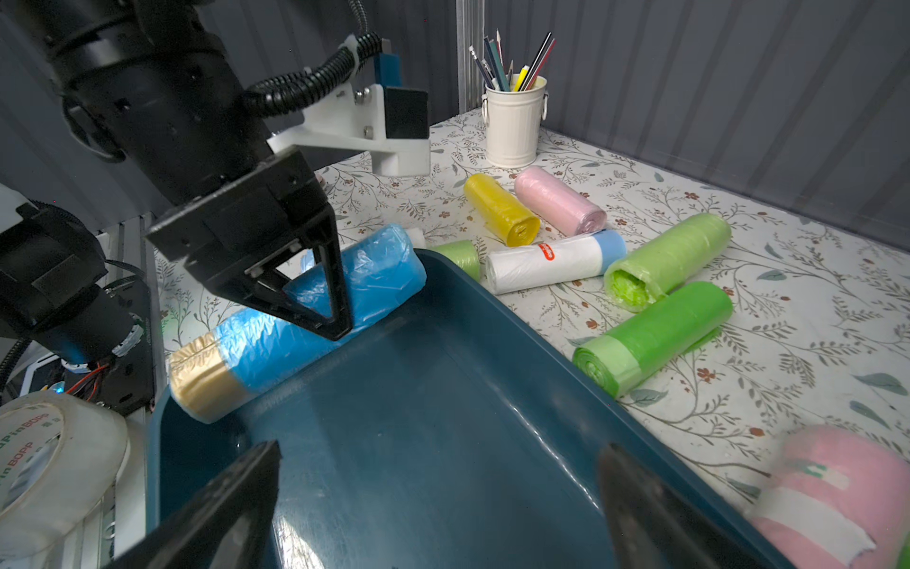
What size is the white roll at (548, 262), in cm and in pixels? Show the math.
True size ≈ 15.0 cm
Edge pixels: (486, 275), (625, 248)
Size in pixels = sqrt((625 - 486)^2 + (275 - 248)^2) = 142 px
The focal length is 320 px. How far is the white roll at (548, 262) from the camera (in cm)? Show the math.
Depth = focal length * true size / size in pixels = 320 * 15.0 / 142 = 33.8 cm
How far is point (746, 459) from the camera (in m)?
0.23
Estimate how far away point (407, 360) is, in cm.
30.6
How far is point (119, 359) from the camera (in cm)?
33.7
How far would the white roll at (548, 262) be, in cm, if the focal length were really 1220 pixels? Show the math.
Depth = focal length * true size / size in pixels = 1220 * 15.0 / 142 = 128.9 cm
